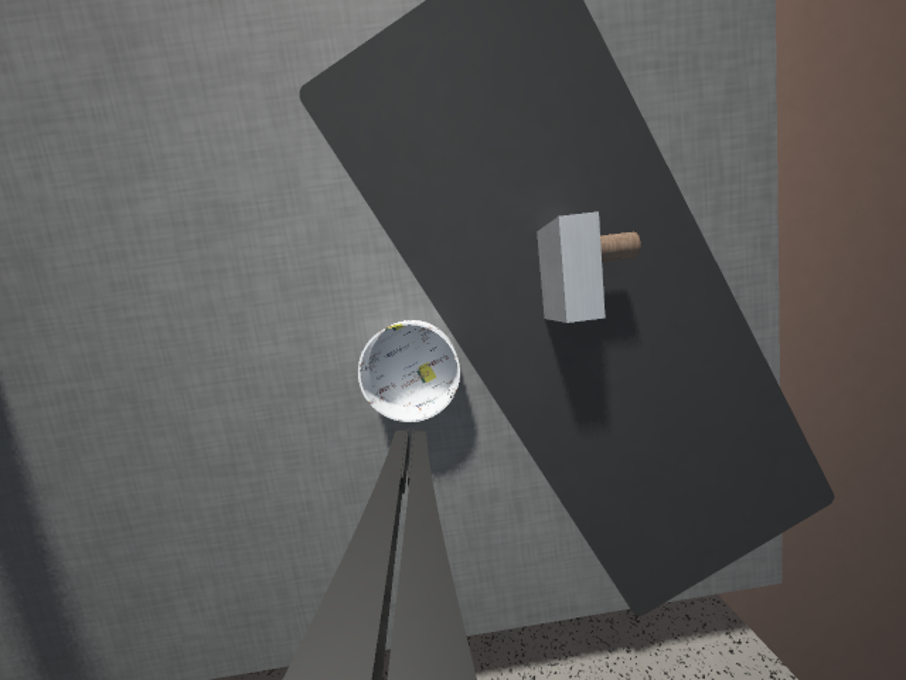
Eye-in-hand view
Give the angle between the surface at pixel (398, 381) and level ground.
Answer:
approx. 0°
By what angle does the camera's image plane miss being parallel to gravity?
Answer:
approx. 82°
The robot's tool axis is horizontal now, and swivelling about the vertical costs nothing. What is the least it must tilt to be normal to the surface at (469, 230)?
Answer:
approx. 90°
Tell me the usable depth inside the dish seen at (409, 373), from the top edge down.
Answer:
approx. 3.3 cm
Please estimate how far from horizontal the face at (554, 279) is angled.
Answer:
approx. 90°
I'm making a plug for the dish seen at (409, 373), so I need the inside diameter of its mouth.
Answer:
approx. 8.6 cm
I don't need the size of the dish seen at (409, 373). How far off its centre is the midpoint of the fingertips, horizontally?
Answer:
approx. 2.8 cm
